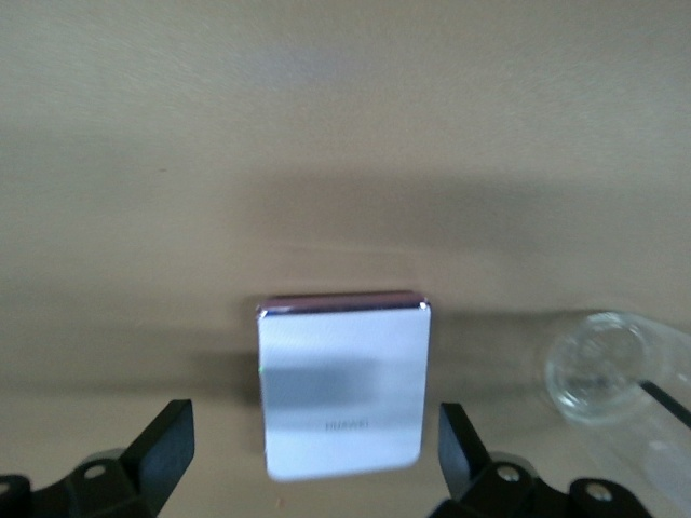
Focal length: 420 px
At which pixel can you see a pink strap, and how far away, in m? I don't see the pink strap anywhere in the frame.
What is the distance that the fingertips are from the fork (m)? I'd need a view that shows the fork, and this one doesn't.
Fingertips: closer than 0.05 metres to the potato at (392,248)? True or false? I can't find the potato in this picture.
